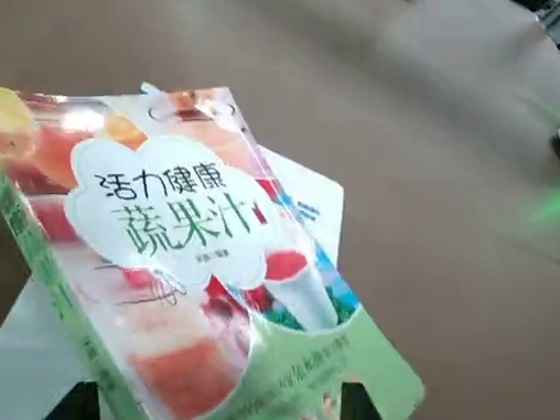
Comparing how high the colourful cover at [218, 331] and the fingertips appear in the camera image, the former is higher.
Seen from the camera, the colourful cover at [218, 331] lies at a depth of 8.1 inches.
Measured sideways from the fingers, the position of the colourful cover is 0.2 inches to the left.
